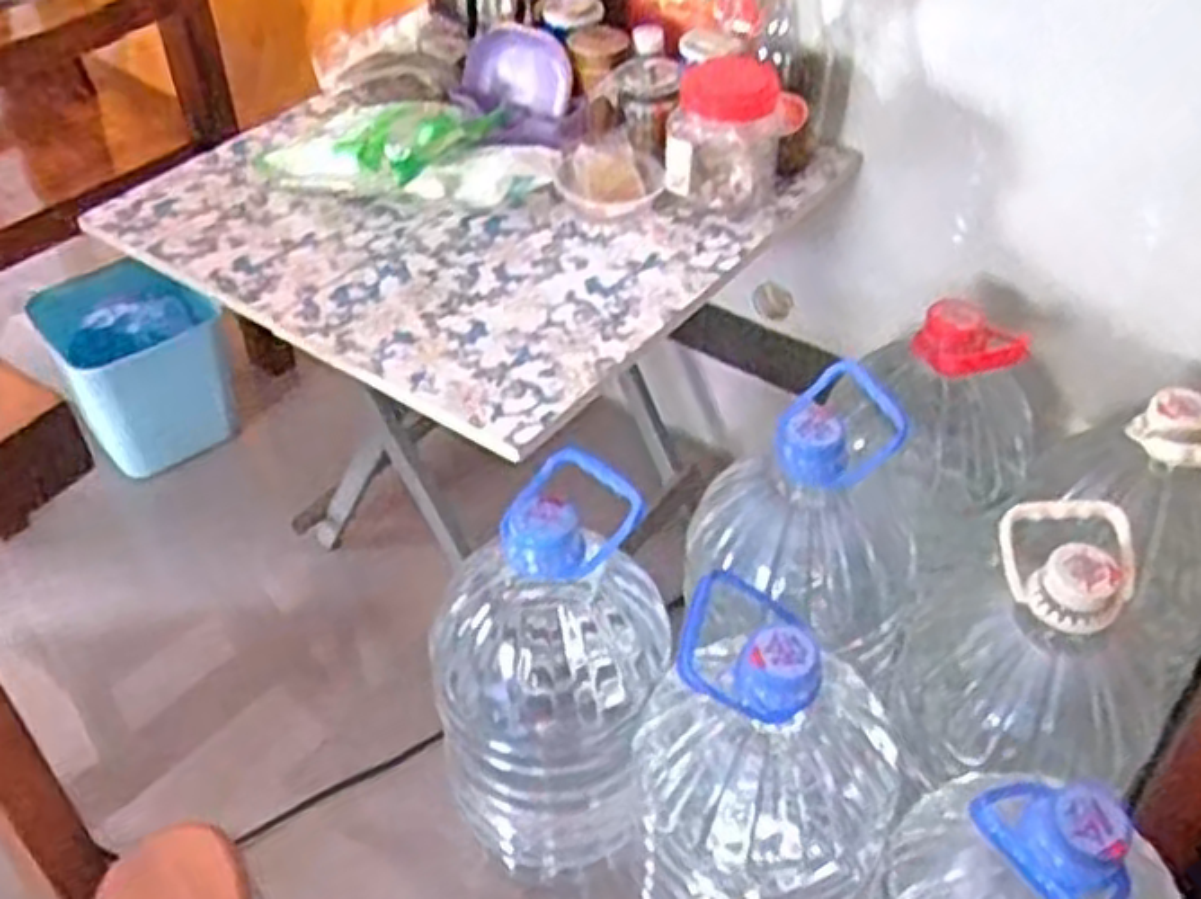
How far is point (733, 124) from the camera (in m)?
1.147
